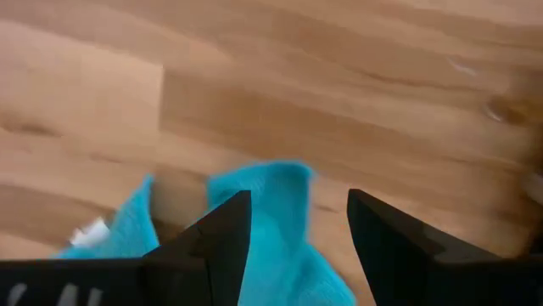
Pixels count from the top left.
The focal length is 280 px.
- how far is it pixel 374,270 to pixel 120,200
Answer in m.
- 0.140 m
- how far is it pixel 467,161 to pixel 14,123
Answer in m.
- 0.231 m
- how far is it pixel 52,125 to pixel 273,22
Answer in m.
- 0.127 m
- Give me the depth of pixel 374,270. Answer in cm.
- 8.3 cm
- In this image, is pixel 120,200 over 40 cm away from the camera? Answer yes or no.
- No
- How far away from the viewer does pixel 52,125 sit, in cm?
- 14.4 cm
